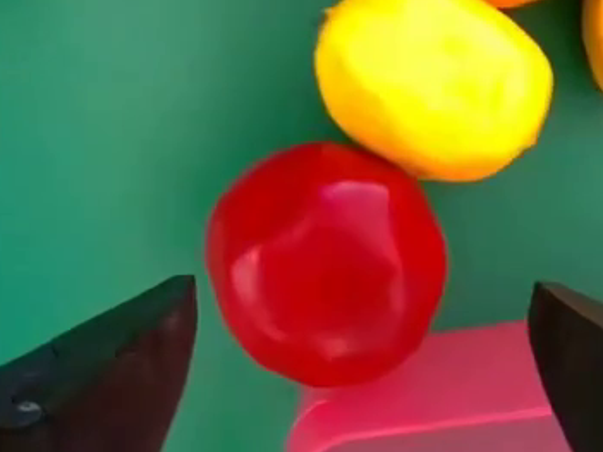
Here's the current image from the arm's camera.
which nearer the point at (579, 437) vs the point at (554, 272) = point at (579, 437)
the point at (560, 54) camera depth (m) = 0.186
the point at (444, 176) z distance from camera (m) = 0.154
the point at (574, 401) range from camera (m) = 0.089
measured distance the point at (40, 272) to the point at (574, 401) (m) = 0.169
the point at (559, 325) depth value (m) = 0.093
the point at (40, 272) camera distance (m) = 0.192
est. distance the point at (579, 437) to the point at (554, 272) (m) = 0.127
